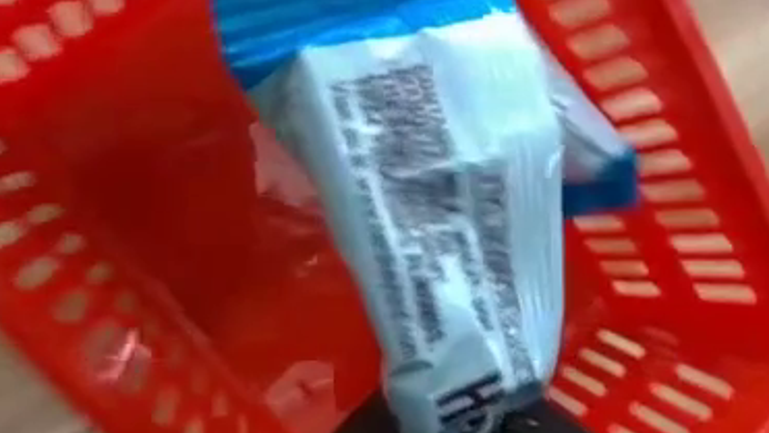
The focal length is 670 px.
Q1. Camera distance of the blue-and-white candy packet @ (436, 266), in centimeters?
A1. 6.7 centimeters

Q2. What left-right shift would put the TCP in line with the blue-and-white candy packet @ (436, 266), in centimeters?
A2. left by 0.5 centimeters

